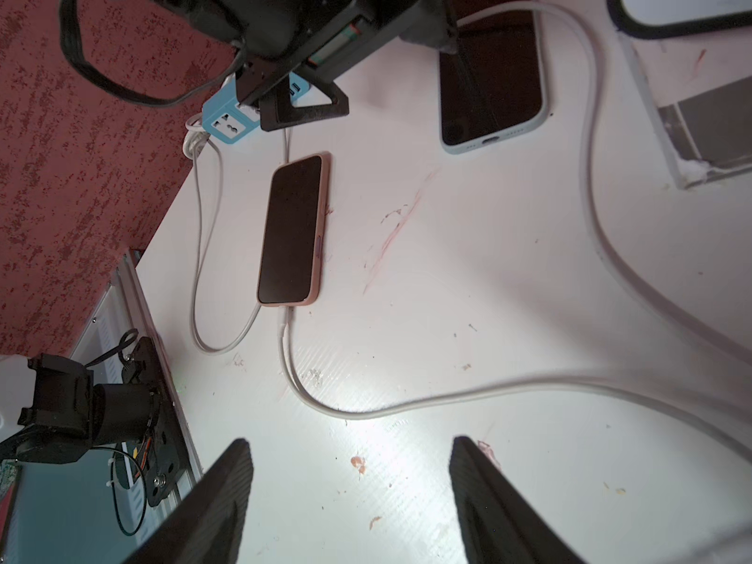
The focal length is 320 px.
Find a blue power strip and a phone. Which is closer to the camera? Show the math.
Blue power strip: pixel (231, 120), depth ≈ 42.3 cm
Phone: pixel (297, 206), depth ≈ 32.9 cm
Comparison: 32.9 < 42.3
Closer: phone
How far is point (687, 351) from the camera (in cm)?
15.7
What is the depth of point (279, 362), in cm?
30.9
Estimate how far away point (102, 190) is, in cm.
52.2
